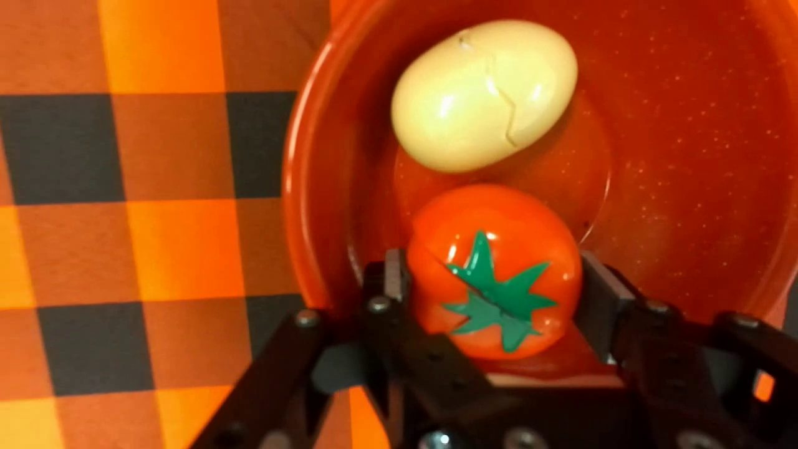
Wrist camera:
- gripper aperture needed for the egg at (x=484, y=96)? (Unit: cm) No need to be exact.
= 4
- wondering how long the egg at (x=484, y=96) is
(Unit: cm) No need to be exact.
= 6
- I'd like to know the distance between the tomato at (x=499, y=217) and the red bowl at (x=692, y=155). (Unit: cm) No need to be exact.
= 8
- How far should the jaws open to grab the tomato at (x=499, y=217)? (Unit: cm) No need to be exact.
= 5
